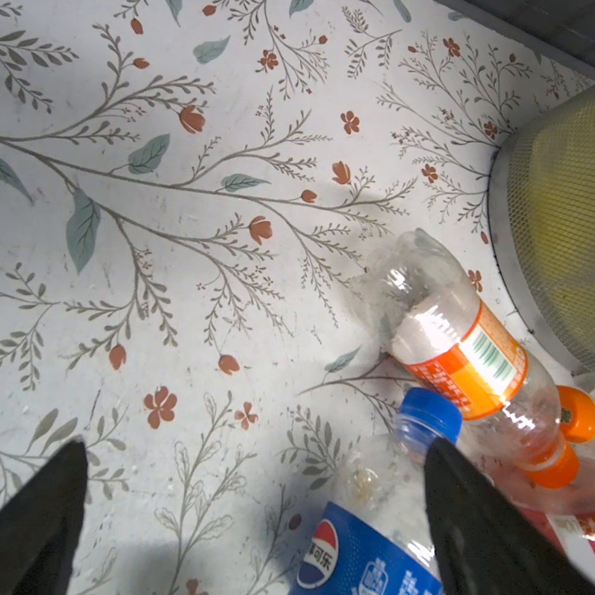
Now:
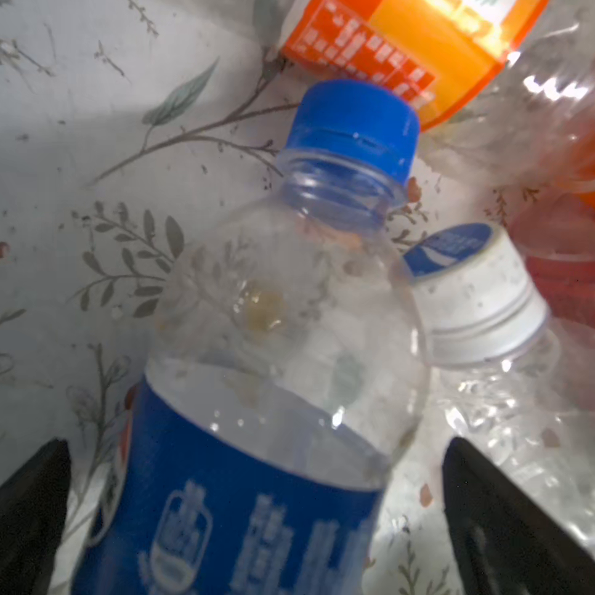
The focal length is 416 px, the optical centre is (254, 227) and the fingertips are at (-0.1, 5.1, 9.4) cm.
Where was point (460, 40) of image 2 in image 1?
[484, 395]
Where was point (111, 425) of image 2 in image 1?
[280, 535]
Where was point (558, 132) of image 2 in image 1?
[519, 441]
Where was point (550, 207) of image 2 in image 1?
[508, 471]
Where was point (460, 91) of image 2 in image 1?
[480, 412]
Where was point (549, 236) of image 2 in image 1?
[509, 488]
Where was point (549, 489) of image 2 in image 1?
out of view
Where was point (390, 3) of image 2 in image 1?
[460, 373]
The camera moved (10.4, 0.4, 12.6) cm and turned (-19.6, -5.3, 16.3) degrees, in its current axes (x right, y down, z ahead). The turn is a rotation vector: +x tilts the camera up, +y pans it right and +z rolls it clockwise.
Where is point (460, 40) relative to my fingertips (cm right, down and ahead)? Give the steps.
In image 1: (484, 395)
Lens distortion: small, but non-square pixels can throw off triangulation
Estimated depth ≈ 8.8 cm
Right of the camera ≈ 4.4 cm
Down from the camera ≈ -3.7 cm
Offset = (right, down, depth) − fingertips = (4.4, -3.7, 8.8) − (-0.1, 5.1, 9.4) = (4.5, -8.8, -0.6) cm
Between the fingers? no
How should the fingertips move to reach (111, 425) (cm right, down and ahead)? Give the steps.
In image 1: (280, 535)
Lens distortion: small
With the camera's turn undone = (280, 535) rotated by (19.6, 5.3, -16.3) degrees = (367, 337)
Disparity in x = 367 − 111 = 256 px
Pixels from centre = 367 − 254 = 113 px
Depth = (focal length × move right − pixels from centre × move ahead) ÷ disparity = (416 × 10.4 − 113 × 12.6) ÷ 256 = (4326.4 − 1423.8) ÷ 256 = 2902.6 ÷ 256 = 11.3 cm
Right of the camera ≈ -3.9 cm
Down from the camera ≈ 5.1 cm
Offset = (right, down, depth) − fingertips = (-3.9, 5.1, 11.3) − (-0.1, 5.1, 9.4) = (-3.8, 0.0, 1.9) cm
Between the fingers? no
